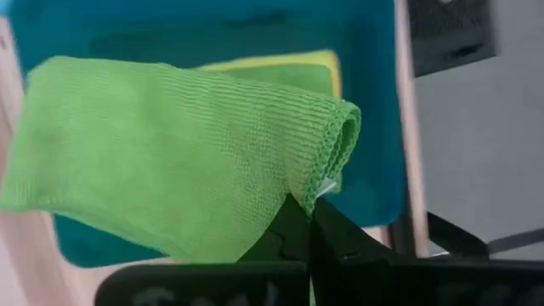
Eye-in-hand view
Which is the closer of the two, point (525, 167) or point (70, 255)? point (70, 255)
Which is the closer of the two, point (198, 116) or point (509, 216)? point (198, 116)
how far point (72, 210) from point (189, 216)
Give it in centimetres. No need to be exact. 7
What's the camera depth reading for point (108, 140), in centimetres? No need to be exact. 14
